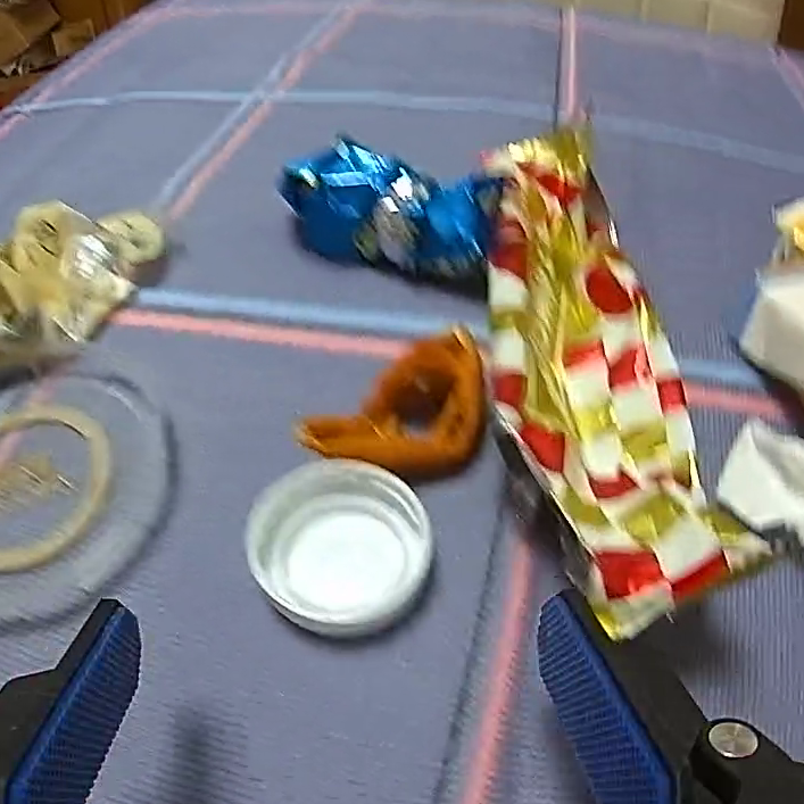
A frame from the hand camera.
Input: If the image were displayed upside down on a monitor, which of the white round cap at (339, 549) or the crumpled gold wrapper would a viewer see further down the screen?
Output: The crumpled gold wrapper
Input: If you sort the crumpled gold wrapper and the white round cap at (339, 549) by negative x ascending, which is at index 0, the white round cap at (339, 549) or the crumpled gold wrapper?
Output: The white round cap
Input: To close the gap between the white round cap at (339, 549) and the crumpled gold wrapper by moving only the crumpled gold wrapper, which way should the arm slide it in the image, left or right?
Output: Right
